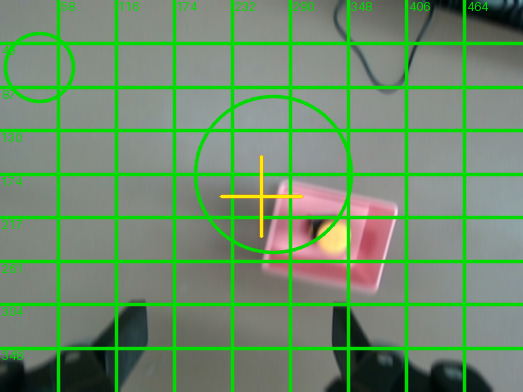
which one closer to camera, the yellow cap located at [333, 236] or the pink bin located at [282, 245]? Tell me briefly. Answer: The yellow cap, I think.
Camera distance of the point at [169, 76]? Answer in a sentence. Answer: The point at [169, 76] sits about 414mm away.
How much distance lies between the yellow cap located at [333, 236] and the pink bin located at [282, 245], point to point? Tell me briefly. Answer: Roughly 99mm.
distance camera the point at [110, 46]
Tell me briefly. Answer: Maybe 408mm.
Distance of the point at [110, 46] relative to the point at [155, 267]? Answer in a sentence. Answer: I'd say 300mm.
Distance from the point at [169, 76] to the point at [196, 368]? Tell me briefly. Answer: Straight line: 413mm.
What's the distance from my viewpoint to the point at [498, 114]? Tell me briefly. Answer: Looks like 431mm.
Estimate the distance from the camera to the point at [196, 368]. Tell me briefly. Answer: Estimated at 460mm.
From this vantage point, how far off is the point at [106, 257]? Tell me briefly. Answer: About 437mm.
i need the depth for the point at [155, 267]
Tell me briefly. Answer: 441mm, roughly.
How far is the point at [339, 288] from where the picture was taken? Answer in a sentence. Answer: That's 454mm.
